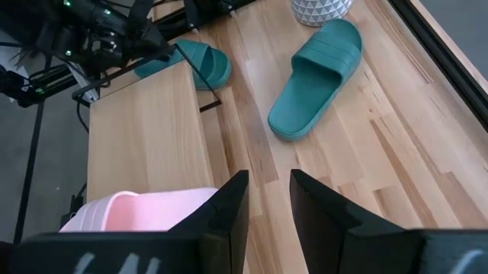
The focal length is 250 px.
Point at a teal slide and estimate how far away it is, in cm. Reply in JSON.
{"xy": [325, 60], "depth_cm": 43.6}
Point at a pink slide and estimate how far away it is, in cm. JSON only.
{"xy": [127, 211], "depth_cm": 29.3}
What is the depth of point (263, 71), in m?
0.546
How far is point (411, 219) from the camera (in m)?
0.362
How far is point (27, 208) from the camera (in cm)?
181.1
